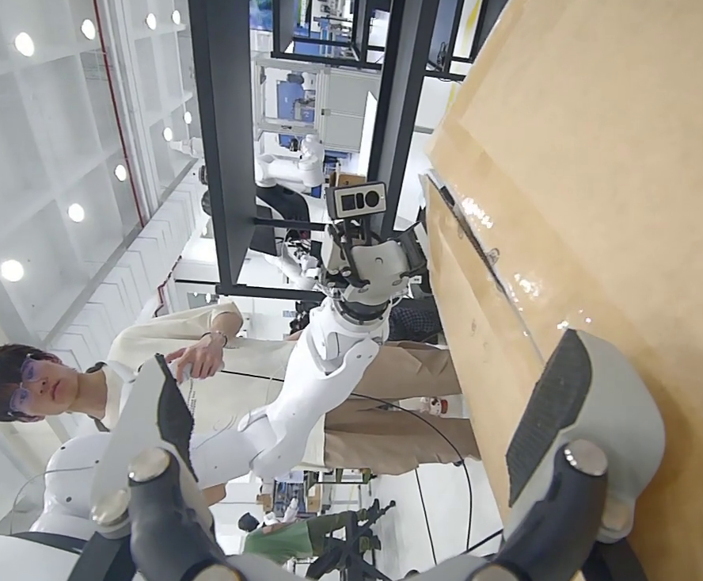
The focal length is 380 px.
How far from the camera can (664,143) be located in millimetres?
100

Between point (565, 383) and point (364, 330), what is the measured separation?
0.405m

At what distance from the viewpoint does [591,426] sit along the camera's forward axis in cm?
7.0

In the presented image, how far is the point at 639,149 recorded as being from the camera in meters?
0.108

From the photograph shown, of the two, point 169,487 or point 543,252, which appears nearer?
point 169,487

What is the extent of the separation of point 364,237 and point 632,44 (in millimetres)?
340

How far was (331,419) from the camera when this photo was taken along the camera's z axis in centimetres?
84.8

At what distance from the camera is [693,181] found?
90 mm

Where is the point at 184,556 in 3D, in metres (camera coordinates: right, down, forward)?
(-0.028, 0.045, 0.062)

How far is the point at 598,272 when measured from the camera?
11.2 cm

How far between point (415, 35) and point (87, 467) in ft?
2.456

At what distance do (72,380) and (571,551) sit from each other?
3.800 ft

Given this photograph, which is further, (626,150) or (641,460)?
(626,150)

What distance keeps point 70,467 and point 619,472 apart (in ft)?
1.987

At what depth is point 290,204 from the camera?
1.605 metres

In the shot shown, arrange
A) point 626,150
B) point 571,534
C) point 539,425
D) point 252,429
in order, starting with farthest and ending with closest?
1. point 252,429
2. point 626,150
3. point 539,425
4. point 571,534

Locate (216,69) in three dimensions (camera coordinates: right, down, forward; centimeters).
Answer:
(-22.0, -35.4, 64.0)

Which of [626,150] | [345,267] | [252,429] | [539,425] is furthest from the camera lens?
[252,429]

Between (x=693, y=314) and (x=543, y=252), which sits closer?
(x=693, y=314)

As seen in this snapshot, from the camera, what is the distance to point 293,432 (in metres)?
0.595

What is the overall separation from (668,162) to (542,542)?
0.103 m

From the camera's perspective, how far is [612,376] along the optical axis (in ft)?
0.250

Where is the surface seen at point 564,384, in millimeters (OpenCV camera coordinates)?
(48, 22, 82)
